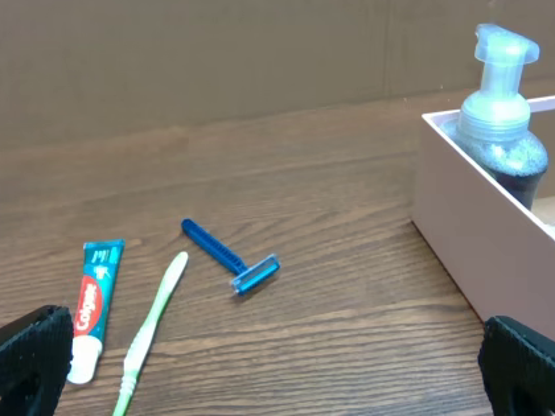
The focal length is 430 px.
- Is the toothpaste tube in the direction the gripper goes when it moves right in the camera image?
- no
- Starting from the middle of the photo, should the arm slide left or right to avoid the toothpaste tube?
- right
